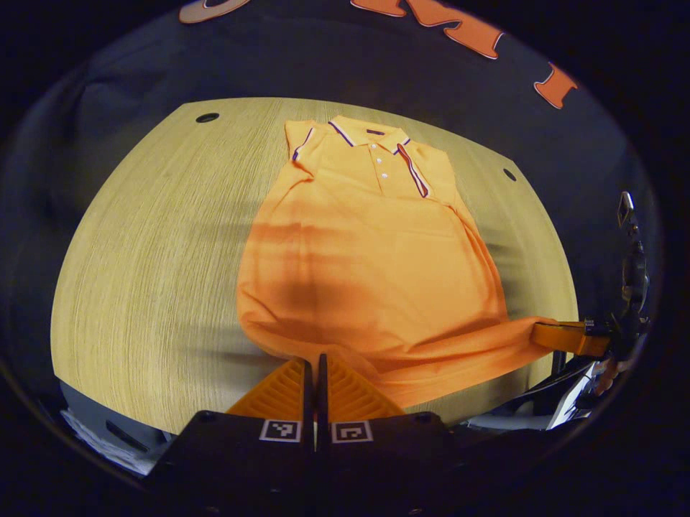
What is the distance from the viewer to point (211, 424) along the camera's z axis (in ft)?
0.172

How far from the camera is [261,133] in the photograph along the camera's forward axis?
363mm

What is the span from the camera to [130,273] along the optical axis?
7.68 inches

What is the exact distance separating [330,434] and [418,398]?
195mm

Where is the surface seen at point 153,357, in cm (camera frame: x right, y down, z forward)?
(-20.8, 12.6, 16.5)

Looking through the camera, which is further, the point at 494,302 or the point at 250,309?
the point at 494,302

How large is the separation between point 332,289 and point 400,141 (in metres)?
0.399

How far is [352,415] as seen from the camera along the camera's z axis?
3.14 inches

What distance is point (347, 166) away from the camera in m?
0.357

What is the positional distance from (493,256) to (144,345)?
0.535 m

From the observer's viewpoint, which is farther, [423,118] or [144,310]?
[423,118]

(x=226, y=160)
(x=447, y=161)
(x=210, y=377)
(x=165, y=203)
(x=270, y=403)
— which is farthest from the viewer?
(x=447, y=161)

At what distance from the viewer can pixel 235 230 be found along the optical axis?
260 mm

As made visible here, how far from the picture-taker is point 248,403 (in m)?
0.081

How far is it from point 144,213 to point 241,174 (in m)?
0.167

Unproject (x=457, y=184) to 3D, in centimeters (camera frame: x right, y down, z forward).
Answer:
(23.8, -17.2, 41.5)

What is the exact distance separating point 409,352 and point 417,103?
652 mm

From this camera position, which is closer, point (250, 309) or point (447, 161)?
point (250, 309)

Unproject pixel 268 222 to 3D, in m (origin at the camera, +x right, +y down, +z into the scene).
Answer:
(-0.095, -0.051, 0.273)

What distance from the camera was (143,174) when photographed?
25.9cm

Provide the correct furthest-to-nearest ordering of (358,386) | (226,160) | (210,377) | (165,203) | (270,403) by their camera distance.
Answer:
(226,160) > (165,203) > (210,377) > (358,386) > (270,403)

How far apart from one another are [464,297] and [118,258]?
48.7 centimetres

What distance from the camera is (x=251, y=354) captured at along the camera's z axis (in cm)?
20.3
